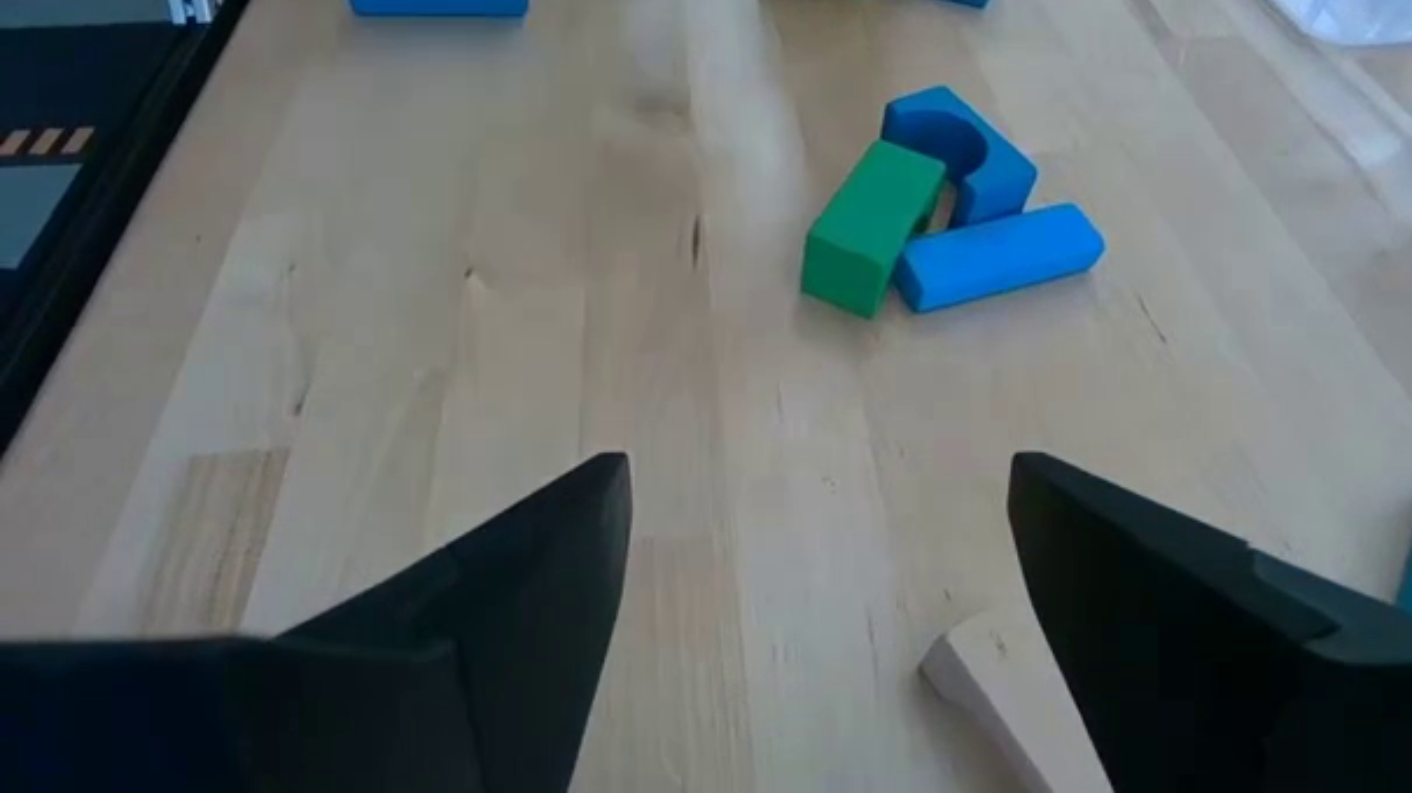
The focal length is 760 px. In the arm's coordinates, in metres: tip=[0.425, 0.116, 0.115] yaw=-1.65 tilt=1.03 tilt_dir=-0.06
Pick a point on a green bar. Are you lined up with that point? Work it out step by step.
Green bar: pixel (871, 229)
Where the gripper would land if it went straight down: (800, 712)
Error right in the picture ≈ 0.030 m
Error up in the picture ≈ 0.149 m
Picture right, in the arm's axes = (cos(yaw), sin(yaw)) = (cos(-1.65), sin(-1.65)) = (-0.079, -0.997)
Picture up, in the arm's axes = (-sin(yaw), cos(yaw)) = (0.997, -0.079)
Move = error right · picture right + error up · picture up = 0.030 · (-0.079, -0.997) + 0.149 · (0.997, -0.079) = (0.146, -0.042) m
Target = tip + move = (0.425, 0.116) + (0.146, -0.042) = (0.571, 0.074) m
Length of the move = √(0.146² + (-0.042)²) = 0.152 m
Lined up (within 0.02 m)? 0.152 ≥ 0.02, so no
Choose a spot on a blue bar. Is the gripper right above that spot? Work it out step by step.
Blue bar: pixel (1000, 257)
Where the gripper would land if it went straight down: (800, 712)
Error right in the picture ≈ 0.078 m
Error up in the picture ≈ 0.151 m
Picture right, in the arm's axes = (cos(yaw), sin(yaw)) = (cos(-1.65), sin(-1.65)) = (-0.079, -0.997)
Picture up, in the arm's axes = (-sin(yaw), cos(yaw)) = (0.997, -0.079)
Move = error right · picture right + error up · picture up = 0.078 · (-0.079, -0.997) + 0.151 · (0.997, -0.079) = (0.144, -0.090) m
Target = tip + move = (0.425, 0.116) + (0.144, -0.090) = (0.569, 0.026) m
Length of the move = √(0.144² + (-0.090)²) = 0.170 m
Lined up (within 0.02 m)? 0.170 ≥ 0.02, so no
